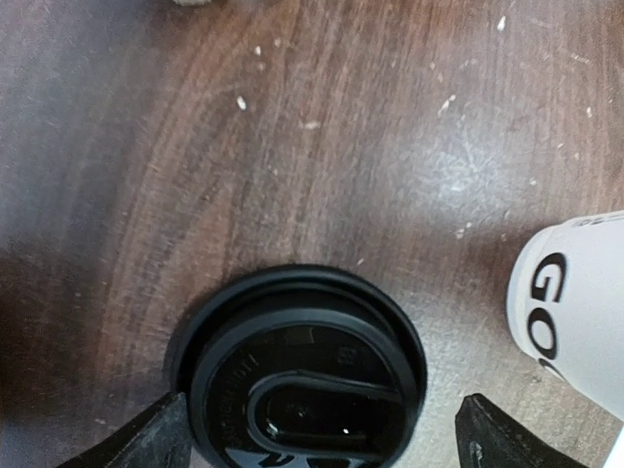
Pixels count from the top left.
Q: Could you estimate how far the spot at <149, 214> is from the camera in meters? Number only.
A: 0.105
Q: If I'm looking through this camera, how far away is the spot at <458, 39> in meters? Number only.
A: 0.117
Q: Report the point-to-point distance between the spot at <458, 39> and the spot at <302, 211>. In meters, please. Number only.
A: 0.099
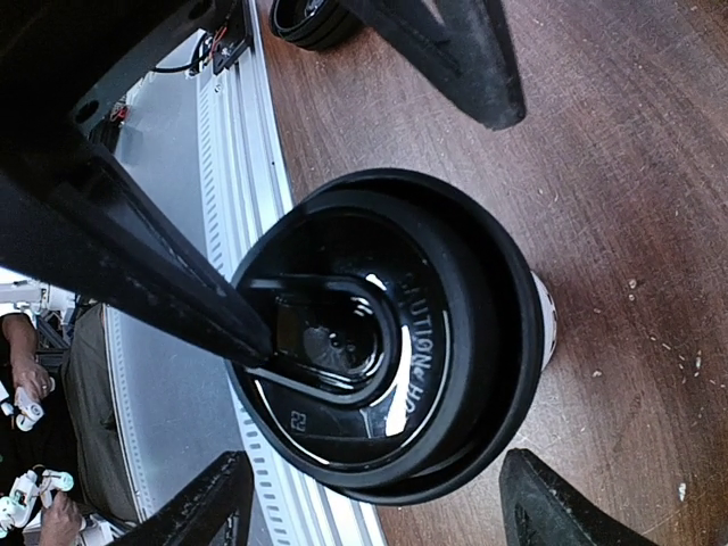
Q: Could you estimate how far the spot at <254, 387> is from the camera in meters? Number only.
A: 0.099
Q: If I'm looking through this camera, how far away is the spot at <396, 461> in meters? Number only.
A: 0.076
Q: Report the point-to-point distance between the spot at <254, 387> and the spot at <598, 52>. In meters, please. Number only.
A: 0.222
